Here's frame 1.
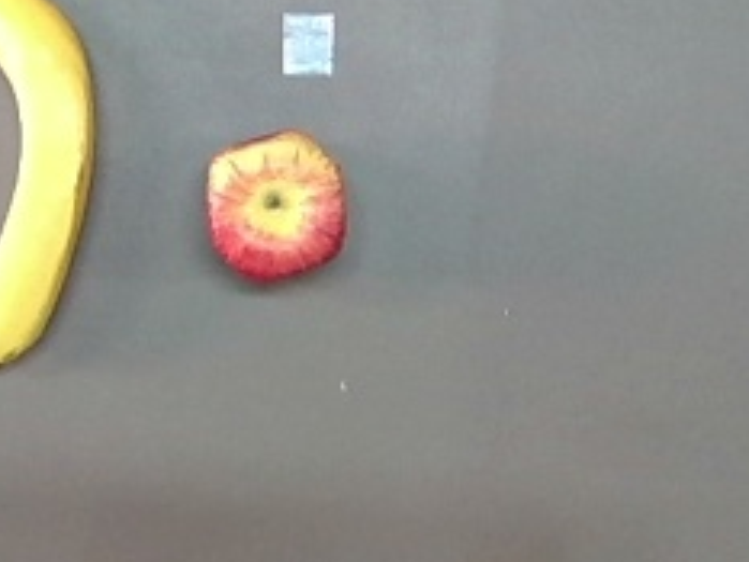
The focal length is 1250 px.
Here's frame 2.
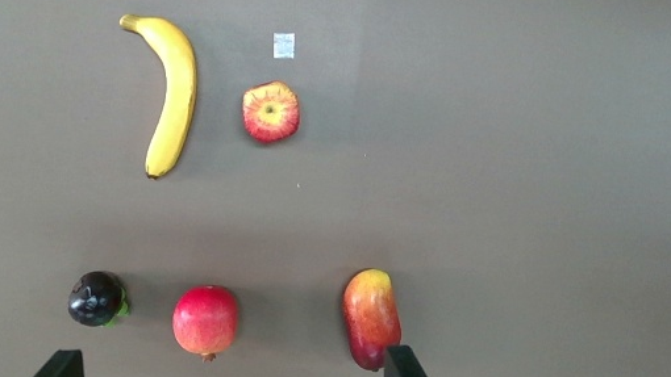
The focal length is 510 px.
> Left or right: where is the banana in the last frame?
left
